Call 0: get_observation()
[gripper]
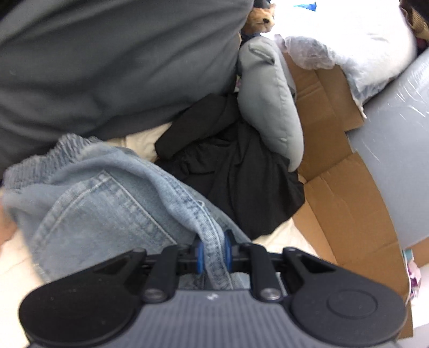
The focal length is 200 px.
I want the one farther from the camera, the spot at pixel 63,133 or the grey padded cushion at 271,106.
grey padded cushion at 271,106
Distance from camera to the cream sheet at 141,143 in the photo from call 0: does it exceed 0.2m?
Yes.
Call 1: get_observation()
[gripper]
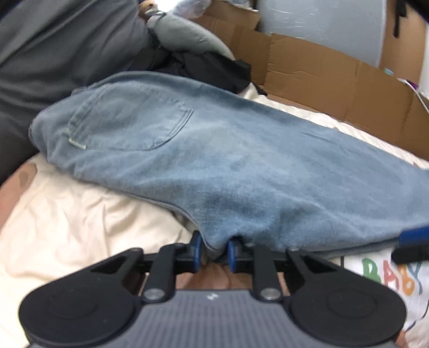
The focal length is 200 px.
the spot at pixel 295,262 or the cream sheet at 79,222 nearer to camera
spot at pixel 295,262
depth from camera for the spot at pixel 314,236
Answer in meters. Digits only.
0.134
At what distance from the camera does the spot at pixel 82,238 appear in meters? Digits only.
0.157
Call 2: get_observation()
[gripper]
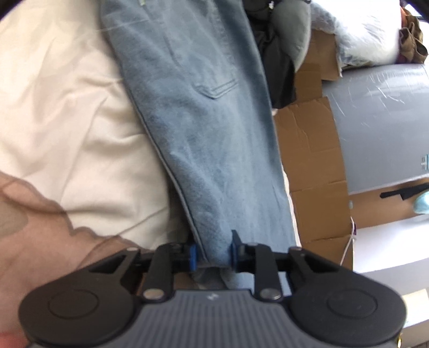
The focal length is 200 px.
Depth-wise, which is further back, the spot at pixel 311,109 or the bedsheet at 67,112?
spot at pixel 311,109
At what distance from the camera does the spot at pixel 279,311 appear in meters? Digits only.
0.050
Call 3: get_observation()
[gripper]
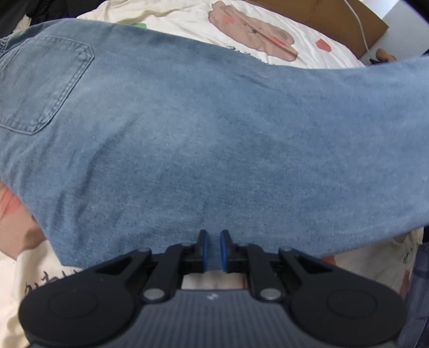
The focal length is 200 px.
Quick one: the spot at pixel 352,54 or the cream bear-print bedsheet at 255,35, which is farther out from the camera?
spot at pixel 352,54
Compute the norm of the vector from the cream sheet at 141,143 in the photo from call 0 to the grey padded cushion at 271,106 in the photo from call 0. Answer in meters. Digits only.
0.201
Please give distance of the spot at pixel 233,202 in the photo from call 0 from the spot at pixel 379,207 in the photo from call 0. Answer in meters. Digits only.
0.408
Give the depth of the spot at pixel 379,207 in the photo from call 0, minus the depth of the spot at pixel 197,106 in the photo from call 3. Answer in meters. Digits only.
0.177
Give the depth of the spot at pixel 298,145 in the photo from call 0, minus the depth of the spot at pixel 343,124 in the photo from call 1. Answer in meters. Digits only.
-0.116
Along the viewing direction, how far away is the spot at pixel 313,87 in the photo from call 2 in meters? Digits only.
0.653
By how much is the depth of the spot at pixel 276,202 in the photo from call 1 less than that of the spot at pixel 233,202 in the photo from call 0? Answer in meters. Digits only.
0.152
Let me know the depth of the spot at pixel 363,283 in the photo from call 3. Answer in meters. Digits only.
0.053
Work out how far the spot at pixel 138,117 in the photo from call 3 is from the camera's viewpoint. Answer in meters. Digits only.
0.179
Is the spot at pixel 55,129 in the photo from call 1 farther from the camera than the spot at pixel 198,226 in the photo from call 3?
Yes.
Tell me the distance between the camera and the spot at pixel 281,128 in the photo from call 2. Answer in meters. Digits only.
0.758
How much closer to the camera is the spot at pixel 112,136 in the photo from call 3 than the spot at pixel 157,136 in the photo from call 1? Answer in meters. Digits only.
0.066
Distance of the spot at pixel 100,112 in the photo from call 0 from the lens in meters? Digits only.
0.214
